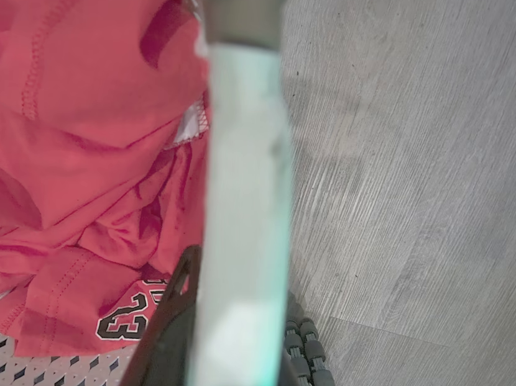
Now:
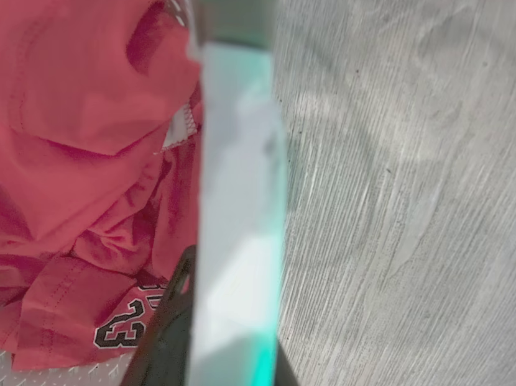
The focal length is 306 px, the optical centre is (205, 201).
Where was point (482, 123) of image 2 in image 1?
[399, 48]
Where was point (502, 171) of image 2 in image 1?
[409, 74]
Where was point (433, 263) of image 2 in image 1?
[376, 125]
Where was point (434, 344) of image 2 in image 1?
[377, 177]
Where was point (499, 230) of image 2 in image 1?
[409, 107]
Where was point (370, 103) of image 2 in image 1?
[346, 34]
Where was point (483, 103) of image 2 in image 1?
[400, 38]
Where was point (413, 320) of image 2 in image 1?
[365, 161]
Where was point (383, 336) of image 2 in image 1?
[348, 171]
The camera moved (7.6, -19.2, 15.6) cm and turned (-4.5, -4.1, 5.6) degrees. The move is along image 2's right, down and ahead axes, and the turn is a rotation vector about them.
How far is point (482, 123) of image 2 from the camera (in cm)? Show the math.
In image 1: (399, 48)
Lens distortion: too large to triangulate
Depth ≈ 17.7 cm
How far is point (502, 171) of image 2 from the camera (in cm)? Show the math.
In image 1: (409, 74)
Lens distortion: too large to triangulate
Depth ≈ 18.2 cm
